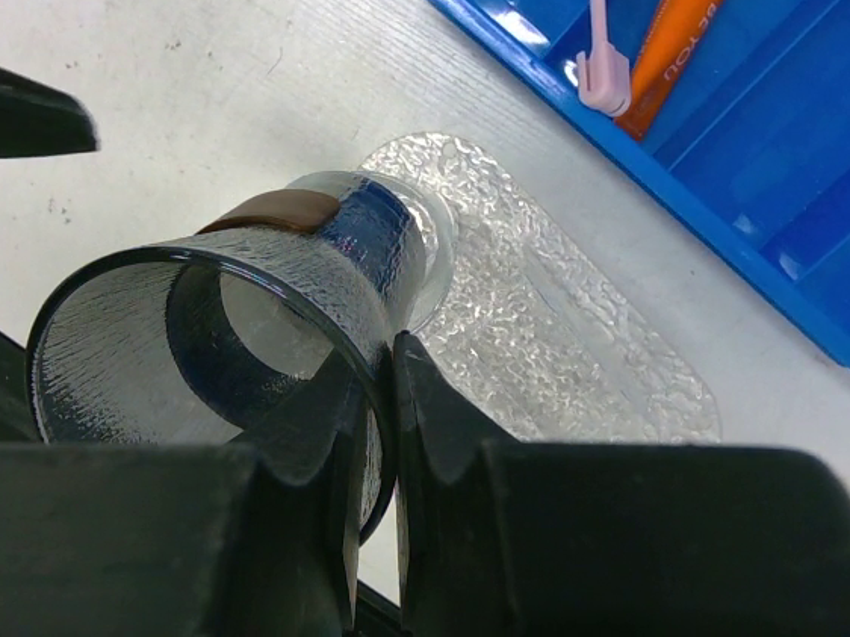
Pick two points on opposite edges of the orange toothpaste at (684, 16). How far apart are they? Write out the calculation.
Real span ≈ 2.7 cm
Edge pixels: (659, 3), (706, 27)
Apparent span = √((706 - 659)² + (27 - 3)²) = 53 px
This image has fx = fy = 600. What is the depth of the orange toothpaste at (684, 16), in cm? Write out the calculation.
Distance = focal length · real span / apparent span = 600 · 2.7 / 53 = 30.6 cm
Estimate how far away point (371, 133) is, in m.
0.374
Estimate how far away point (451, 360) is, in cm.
39.3
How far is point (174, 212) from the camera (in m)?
0.414
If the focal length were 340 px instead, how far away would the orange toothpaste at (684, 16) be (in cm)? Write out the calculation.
Distance = focal length · real span / apparent span = 340 · 2.7 / 53 = 17.3 cm
